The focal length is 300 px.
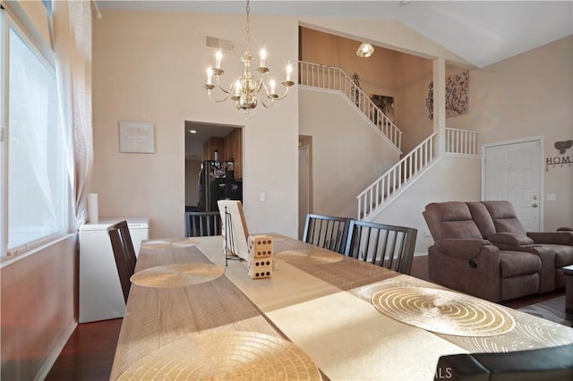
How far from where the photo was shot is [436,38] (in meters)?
5.59

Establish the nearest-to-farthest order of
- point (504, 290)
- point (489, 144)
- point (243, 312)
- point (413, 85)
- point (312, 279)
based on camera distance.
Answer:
point (243, 312)
point (312, 279)
point (504, 290)
point (489, 144)
point (413, 85)

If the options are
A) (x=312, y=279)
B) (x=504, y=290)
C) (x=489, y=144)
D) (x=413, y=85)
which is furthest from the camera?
(x=413, y=85)

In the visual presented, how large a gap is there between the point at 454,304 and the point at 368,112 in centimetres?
638

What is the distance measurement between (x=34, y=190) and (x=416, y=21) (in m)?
5.85

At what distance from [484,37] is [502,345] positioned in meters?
6.45

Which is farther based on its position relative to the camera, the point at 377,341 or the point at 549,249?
the point at 549,249

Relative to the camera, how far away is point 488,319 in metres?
0.88

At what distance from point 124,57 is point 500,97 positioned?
260 inches

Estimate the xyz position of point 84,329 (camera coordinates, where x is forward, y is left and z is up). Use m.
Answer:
(2.53, 1.70, -1.17)

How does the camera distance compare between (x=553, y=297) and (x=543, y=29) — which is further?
(x=543, y=29)

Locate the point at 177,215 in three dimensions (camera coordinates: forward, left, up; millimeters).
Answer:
(3598, 1303, -306)

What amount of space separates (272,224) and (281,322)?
3206mm

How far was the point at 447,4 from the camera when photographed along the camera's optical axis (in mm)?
4711

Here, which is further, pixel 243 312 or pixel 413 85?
pixel 413 85

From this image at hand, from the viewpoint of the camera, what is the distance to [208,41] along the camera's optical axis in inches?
148

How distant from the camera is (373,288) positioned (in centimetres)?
117

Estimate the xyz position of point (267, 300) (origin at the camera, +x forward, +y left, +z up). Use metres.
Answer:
(1.06, 0.07, -0.39)

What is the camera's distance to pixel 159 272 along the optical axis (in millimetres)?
1391

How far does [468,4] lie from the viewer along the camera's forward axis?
4.66 metres

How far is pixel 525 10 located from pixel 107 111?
615cm

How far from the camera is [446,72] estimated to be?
7031 mm

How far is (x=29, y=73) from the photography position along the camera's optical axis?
2016mm
